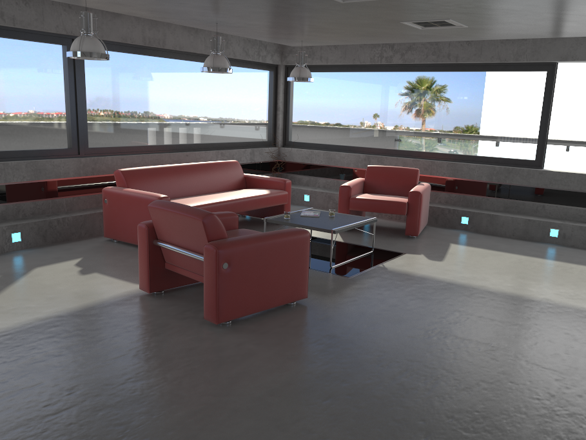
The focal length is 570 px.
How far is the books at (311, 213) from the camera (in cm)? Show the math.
Opposite edges: (300, 213), (320, 213)
True size ≈ 24.1 cm
Apparent size = 320 − 300 = 20 px
Distance from the camera = focal length × true size ÷ apparent size = 570 × 24.1 ÷ 20 = 686.9 cm
